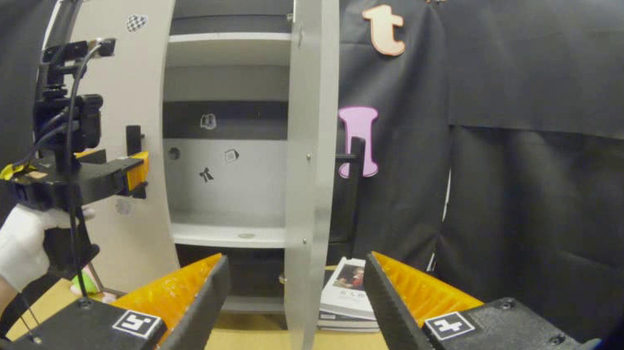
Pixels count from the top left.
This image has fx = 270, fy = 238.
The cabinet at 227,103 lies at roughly 71.8cm from the camera.
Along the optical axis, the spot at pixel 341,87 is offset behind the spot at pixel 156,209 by 54.0cm.
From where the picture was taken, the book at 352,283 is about 73.4cm away.
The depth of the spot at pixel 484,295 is 85.2cm.
